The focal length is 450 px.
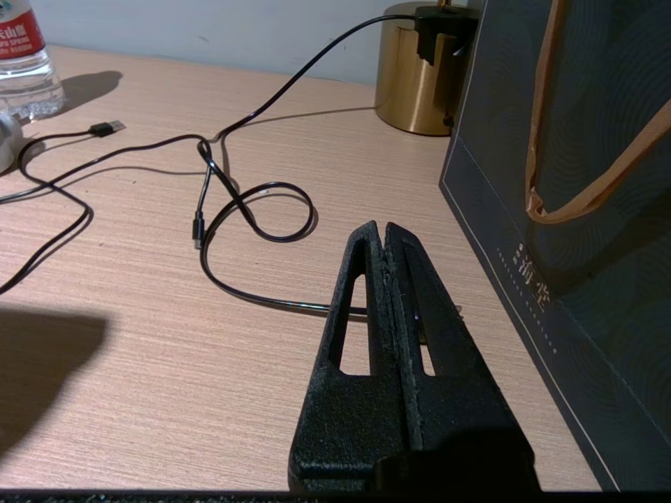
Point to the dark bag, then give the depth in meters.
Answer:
(628, 244), 0.194 meters

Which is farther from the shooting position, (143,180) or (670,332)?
(143,180)

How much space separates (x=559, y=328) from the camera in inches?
9.88

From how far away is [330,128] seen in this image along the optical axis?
0.475m

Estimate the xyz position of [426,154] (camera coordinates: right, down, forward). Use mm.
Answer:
(90, -96, 448)

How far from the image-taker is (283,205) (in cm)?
37.7

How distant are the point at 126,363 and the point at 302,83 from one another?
0.403m

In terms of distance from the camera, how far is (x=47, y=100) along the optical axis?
0.453 metres

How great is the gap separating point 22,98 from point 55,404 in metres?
0.336

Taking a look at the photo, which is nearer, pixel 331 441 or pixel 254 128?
pixel 331 441

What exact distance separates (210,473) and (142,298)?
12.7 cm

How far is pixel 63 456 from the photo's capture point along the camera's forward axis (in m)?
0.225

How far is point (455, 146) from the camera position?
14.32 inches

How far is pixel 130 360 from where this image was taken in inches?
10.45

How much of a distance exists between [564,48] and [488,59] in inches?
3.33

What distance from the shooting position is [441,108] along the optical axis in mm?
451

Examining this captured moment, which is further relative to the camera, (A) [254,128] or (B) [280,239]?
(A) [254,128]

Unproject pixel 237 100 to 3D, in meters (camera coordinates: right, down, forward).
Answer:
(-0.108, -0.168, 0.512)
